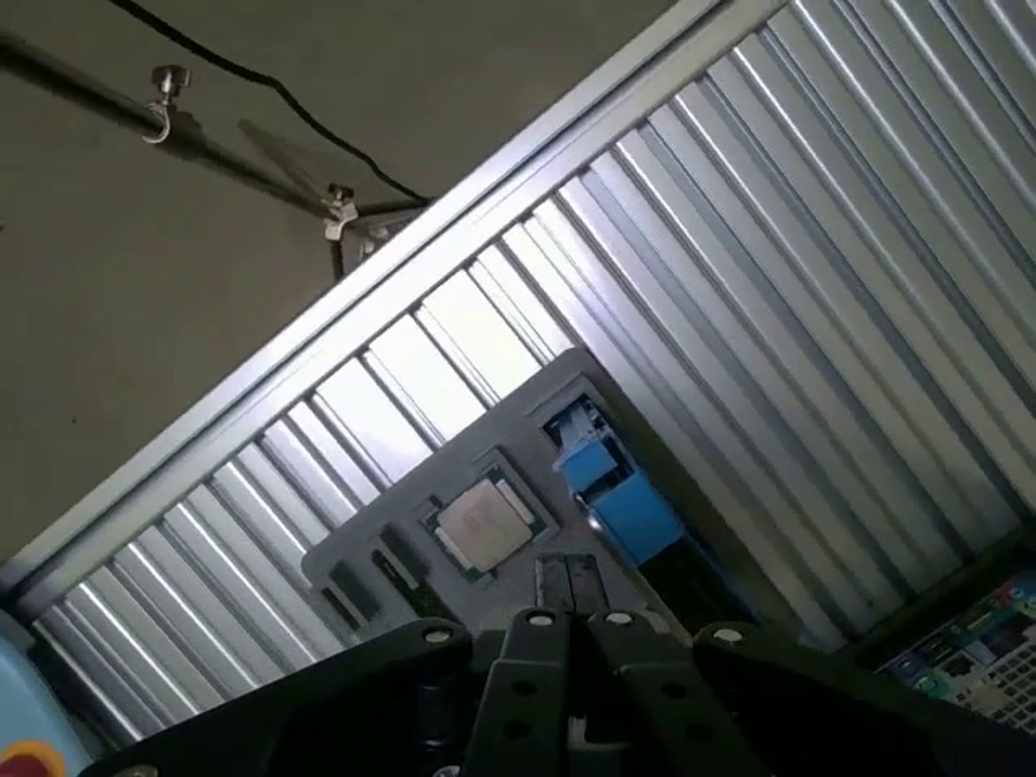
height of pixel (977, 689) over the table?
0.063 m
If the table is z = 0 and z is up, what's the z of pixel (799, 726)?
0.270 m
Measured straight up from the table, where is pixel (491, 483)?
0.021 m
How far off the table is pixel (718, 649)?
0.257 m
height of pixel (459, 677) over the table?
0.260 m
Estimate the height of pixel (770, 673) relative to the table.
0.262 m
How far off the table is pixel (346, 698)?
0.274 m
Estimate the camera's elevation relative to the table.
0.361 m
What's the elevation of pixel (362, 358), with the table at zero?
0.000 m
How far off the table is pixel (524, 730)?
0.284 m
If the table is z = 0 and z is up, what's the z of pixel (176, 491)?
0.000 m
